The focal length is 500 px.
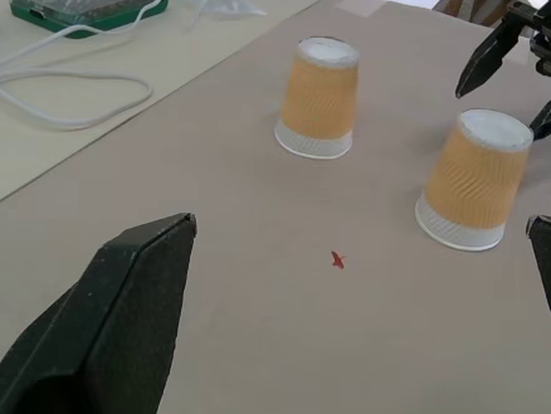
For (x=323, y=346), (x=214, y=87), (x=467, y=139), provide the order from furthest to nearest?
(x=214, y=87) > (x=467, y=139) > (x=323, y=346)

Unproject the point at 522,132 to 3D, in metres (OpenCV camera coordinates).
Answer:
(0.176, -0.053, 0.341)

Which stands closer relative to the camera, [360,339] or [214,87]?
[360,339]

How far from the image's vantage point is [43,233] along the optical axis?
340 mm

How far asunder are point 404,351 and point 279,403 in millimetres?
81

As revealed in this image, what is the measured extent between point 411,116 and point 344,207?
0.18 metres

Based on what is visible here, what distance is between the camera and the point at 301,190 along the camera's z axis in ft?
1.31

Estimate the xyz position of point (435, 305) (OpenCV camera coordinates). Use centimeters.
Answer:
(10.5, 6.4, 32.0)

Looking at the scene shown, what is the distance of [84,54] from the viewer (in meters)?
0.54

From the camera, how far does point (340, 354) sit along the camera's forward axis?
0.934 ft

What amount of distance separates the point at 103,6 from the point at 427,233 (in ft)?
1.52

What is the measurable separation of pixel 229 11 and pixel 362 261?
0.48 metres

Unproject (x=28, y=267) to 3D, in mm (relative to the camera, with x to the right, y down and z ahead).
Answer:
(-150, 37, 317)

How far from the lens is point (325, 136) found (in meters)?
0.43

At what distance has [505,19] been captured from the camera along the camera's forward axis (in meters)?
0.42

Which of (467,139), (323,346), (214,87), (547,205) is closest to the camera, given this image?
(323,346)

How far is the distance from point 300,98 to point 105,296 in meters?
0.37

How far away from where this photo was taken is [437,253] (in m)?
0.36

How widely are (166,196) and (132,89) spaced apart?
16.8 cm

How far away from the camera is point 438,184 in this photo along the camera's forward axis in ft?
1.20

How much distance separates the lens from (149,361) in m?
0.08

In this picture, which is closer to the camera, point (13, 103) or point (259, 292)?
point (259, 292)
